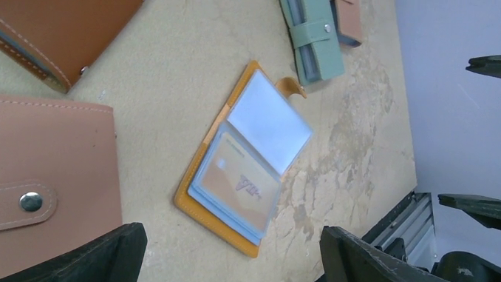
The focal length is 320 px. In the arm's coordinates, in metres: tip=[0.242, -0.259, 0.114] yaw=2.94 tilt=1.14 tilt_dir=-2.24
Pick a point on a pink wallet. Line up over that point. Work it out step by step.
Pink wallet: at (33, 206)
Going straight down, the gripper lands at: (131, 224)
Offset right in the image ≈ -0.065 m
Offset up in the image ≈ 0.011 m
Image right, in the arm's axes = (cos(yaw), sin(yaw)) = (cos(2.94), sin(2.94)) = (-0.980, 0.200)
Image up, in the arm's axes = (-sin(yaw), cos(yaw)) = (-0.200, -0.980)
Move = offset right × image right + offset up × image up = -0.065 × (-0.980, 0.200) + 0.011 × (-0.200, -0.980) = (0.062, -0.024) m
Target = tip + move = (0.242, -0.259) + (0.062, -0.024) = (0.304, -0.283) m
Length of the move = √(0.062² + (-0.024)²) = 0.066 m
Lined up already (within 0.02 m)? 0.066 ≥ 0.02, so no
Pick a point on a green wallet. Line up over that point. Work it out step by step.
Green wallet: at (307, 13)
Going straight down, the gripper lands at: (131, 224)
Offset right in the image ≈ 0.165 m
Offset up in the image ≈ 0.217 m
Image right, in the arm's axes = (cos(yaw), sin(yaw)) = (cos(2.94), sin(2.94)) = (-0.980, 0.200)
Image up, in the arm's axes = (-sin(yaw), cos(yaw)) = (-0.200, -0.980)
Move = offset right × image right + offset up × image up = 0.165 × (-0.980, 0.200) + 0.217 × (-0.200, -0.980) = (-0.205, -0.180) m
Target = tip + move = (0.242, -0.259) + (-0.205, -0.180) = (0.037, -0.439) m
Length of the move = √((-0.205)² + (-0.180)²) = 0.273 m
Lined up already (within 0.02 m)? 0.273 ≥ 0.02, so no
